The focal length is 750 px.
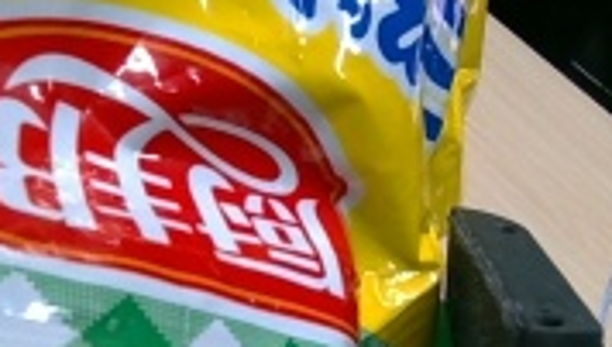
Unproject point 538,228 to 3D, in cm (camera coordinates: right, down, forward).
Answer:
(11.8, 2.8, 37.6)

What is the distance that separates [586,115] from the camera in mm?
520

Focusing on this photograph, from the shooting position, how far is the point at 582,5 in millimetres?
1847

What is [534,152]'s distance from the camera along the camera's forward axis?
0.44m

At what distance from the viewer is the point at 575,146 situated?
18.65 inches

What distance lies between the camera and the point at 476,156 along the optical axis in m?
0.41

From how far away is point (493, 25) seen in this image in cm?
56.7

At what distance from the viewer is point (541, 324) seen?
0.258 ft

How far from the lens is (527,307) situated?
8.2 centimetres

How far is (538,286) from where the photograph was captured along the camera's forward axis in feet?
0.29

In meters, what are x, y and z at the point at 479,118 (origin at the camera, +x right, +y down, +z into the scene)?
(0.102, -0.032, 0.440)

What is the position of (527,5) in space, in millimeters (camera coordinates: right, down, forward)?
(578, -437, 1969)
